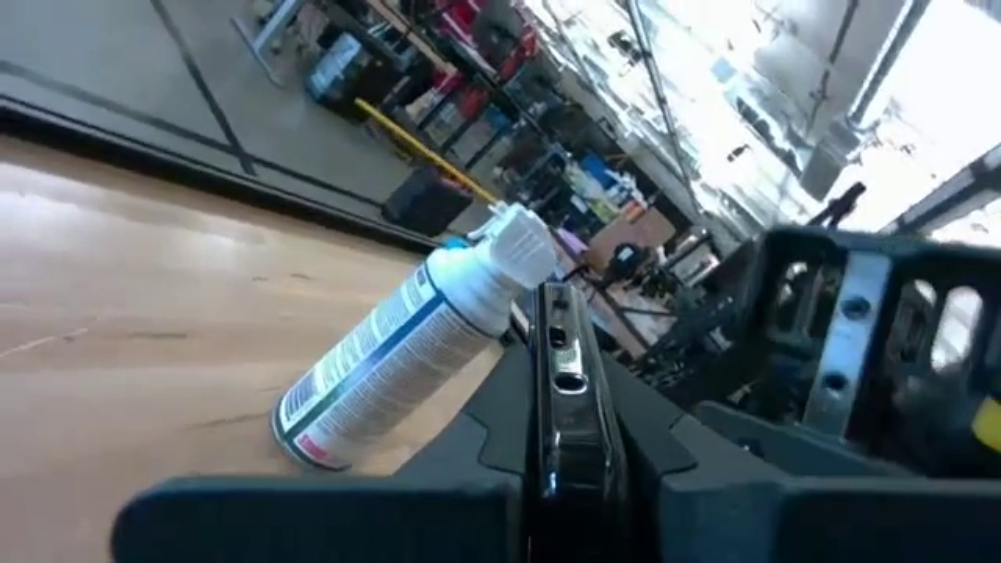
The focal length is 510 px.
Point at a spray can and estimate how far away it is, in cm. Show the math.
Location: (391, 363)
Opposite edges: (294, 457), (544, 220)
Size in pixels = sqrt((544 - 294)^2 + (457 - 220)^2) = 344 px
Actual size: about 22.0 cm
Distance from the camera = focal length * actual size / size in pixels = 510 * 22.0 / 344 = 32.6 cm
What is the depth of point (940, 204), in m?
2.403
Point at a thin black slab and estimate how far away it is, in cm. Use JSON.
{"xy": [559, 398], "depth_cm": 8.0}
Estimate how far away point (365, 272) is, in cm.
58.0
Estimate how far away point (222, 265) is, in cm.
40.3
